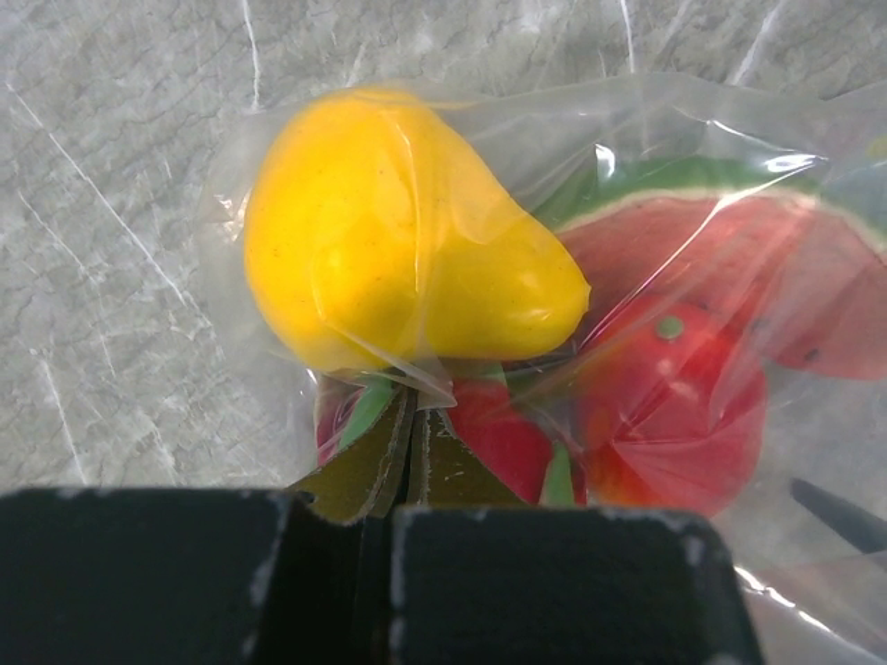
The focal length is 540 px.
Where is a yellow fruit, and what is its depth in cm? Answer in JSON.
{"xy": [392, 255], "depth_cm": 12.3}
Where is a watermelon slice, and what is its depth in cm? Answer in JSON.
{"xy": [731, 238], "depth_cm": 19.4}
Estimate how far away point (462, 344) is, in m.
0.135
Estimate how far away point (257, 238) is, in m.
0.131
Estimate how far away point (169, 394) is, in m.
0.210
